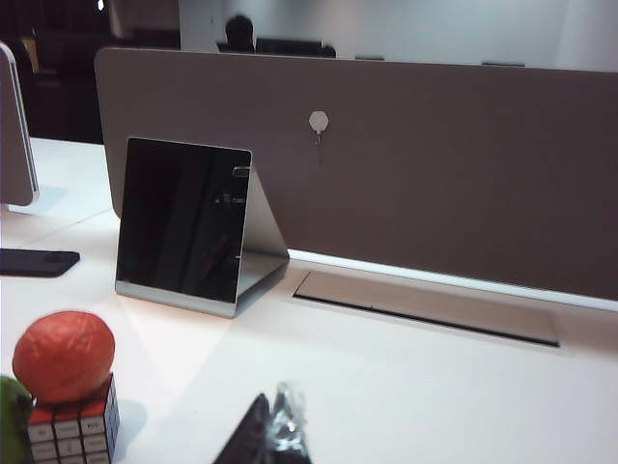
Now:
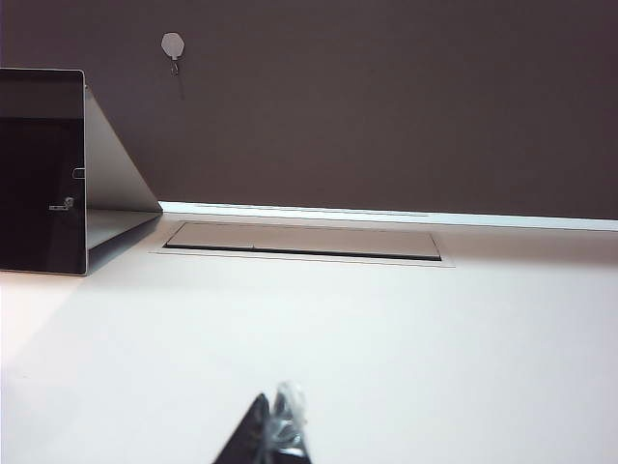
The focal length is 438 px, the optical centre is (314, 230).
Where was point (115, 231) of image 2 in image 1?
[257, 278]
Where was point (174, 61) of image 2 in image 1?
[318, 135]
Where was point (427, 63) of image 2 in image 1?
[559, 150]
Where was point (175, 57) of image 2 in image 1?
[319, 131]
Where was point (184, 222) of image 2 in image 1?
[309, 272]
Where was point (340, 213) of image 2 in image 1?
[453, 278]
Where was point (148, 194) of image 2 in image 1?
[282, 244]
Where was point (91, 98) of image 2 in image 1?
[254, 171]
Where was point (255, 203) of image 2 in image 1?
[372, 260]
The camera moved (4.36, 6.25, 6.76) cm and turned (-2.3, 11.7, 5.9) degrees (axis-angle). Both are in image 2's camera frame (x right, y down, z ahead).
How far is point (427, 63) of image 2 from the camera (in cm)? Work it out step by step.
Same point in image 1: (559, 150)
Lens distortion: small
Corrected for the turn = (559, 150) rotated by (2.3, -11.7, -5.9) degrees = (445, 121)
Parallax in y = 121 - 63 = 58 px
Pixels from centre = 121 - 230 = -109 px
Depth = (focal length × move down - pixels from centre × move ahead) / parallax = (438 × 6.25 - (-109) × 6.76) / 58 = (2737.5 - (-736.84)) / 58 = 3474.34 / 58 = 59.9 cm
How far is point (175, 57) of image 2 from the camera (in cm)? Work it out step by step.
Same point in image 1: (319, 131)
Lens distortion: small
Corrected for the turn = (319, 131) rotated by (2.3, -11.7, -5.9) degrees = (217, 115)
Parallax in y = 115 - 57 = 58 px
Pixels from centre = 115 - 230 = -115 px
Depth = (focal length × move down - pixels from centre × move ahead) / parallax = (438 × 6.25 - (-115) × 6.76) / 58 = (2737.5 - (-777.4)) / 58 = 3514.9 / 58 = 60.6 cm
